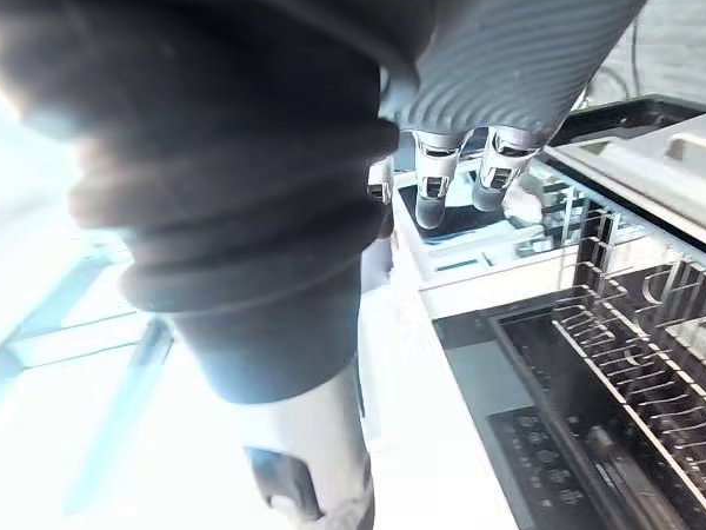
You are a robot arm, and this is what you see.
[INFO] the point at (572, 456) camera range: 0.44m.
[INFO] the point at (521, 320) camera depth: 0.63m.
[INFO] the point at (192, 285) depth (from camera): 0.06m.
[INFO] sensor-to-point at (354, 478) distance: 0.07m.
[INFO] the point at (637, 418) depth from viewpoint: 0.45m.
